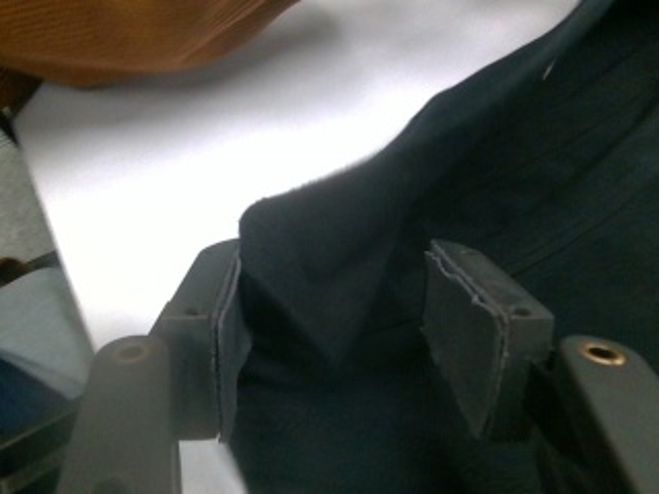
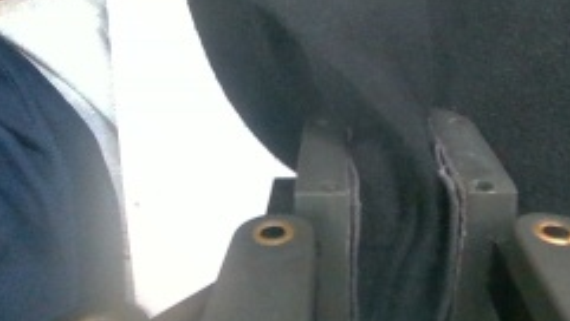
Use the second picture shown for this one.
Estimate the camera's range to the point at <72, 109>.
Depth: 236 mm.
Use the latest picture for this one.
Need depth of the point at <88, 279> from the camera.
Roughly 204 mm.
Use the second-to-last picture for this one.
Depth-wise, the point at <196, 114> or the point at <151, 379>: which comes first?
The point at <151, 379>, by the look of it.
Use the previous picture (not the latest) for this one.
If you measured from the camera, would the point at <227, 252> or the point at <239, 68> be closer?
The point at <227, 252> sits closer.
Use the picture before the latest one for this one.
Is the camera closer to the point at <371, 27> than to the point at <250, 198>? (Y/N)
N.
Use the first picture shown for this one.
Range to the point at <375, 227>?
I'd say 137 mm.
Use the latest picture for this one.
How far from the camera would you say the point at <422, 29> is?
Maybe 116 mm.
